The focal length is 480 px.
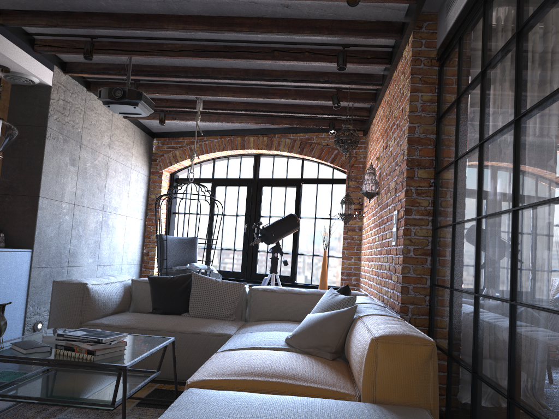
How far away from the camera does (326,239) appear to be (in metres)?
44.6

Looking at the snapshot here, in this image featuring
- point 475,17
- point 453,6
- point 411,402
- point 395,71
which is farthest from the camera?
point 395,71

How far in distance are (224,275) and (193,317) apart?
3347mm

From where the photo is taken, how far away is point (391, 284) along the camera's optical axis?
12.1 feet

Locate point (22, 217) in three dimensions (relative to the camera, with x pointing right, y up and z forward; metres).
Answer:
(-2.41, -0.05, 4.54)

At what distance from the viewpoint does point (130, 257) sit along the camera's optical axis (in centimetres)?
693

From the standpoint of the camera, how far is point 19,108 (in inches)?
183

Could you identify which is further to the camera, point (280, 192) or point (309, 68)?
point (280, 192)

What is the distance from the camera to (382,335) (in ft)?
6.84

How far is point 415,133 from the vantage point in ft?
11.0

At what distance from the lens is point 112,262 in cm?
629

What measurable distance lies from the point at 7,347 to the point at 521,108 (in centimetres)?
257

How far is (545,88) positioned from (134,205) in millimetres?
6026

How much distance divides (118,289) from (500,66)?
322 cm

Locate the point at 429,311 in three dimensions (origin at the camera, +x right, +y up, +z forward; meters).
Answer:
(1.00, -0.66, 3.21)

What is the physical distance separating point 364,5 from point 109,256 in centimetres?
442

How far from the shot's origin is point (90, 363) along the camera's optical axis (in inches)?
84.4

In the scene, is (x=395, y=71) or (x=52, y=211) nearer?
(x=395, y=71)

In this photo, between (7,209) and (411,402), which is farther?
(7,209)

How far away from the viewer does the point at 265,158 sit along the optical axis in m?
45.9

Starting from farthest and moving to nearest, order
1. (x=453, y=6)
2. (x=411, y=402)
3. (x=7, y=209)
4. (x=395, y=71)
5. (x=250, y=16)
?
(x=7, y=209) > (x=395, y=71) > (x=250, y=16) > (x=453, y=6) > (x=411, y=402)

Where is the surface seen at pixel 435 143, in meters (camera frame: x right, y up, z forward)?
(1.08, 0.48, 3.33)

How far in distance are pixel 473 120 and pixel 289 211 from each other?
42.7 m
